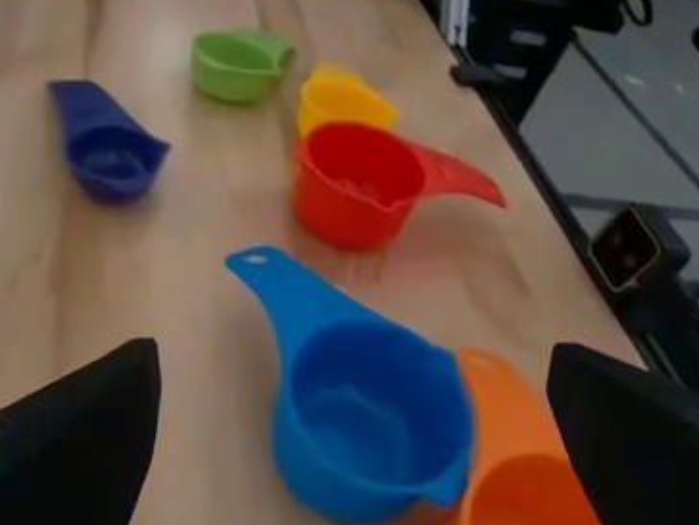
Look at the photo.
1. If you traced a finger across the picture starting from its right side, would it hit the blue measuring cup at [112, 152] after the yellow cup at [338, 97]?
yes
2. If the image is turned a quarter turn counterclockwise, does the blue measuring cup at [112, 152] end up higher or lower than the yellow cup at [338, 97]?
lower
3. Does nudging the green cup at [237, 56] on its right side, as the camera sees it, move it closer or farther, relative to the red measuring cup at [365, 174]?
farther
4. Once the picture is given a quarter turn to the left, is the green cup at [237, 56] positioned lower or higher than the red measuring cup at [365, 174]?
lower
